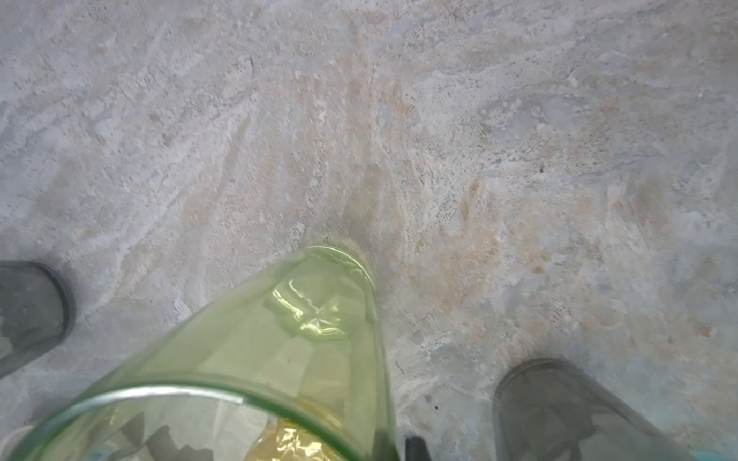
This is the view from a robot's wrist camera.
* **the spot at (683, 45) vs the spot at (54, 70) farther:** spot at (54, 70)
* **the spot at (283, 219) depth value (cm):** 21.6
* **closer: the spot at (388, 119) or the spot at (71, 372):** spot at (388, 119)
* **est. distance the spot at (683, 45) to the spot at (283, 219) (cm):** 22.8
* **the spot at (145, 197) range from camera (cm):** 23.0
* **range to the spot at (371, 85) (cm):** 20.3
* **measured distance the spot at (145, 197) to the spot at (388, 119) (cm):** 15.2
